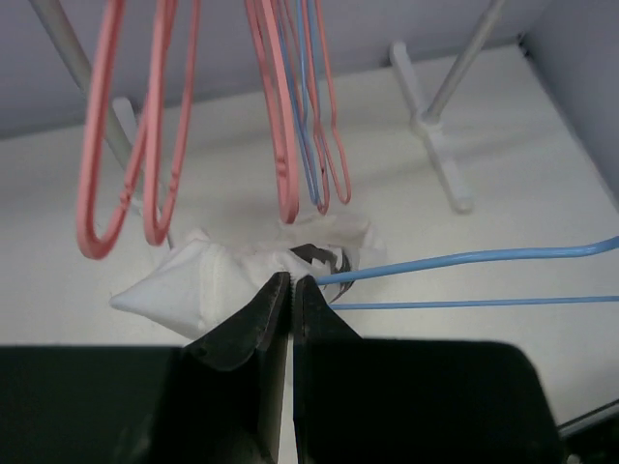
Hey, which is nearer the camera, the spot at (527, 53) or the spot at (499, 181)? Answer: the spot at (499, 181)
The spot at (67, 225) further away than the spot at (491, 208)? Answer: no
Does the camera see the spot at (415, 135) at a greater distance than the spot at (134, 276)? Answer: yes
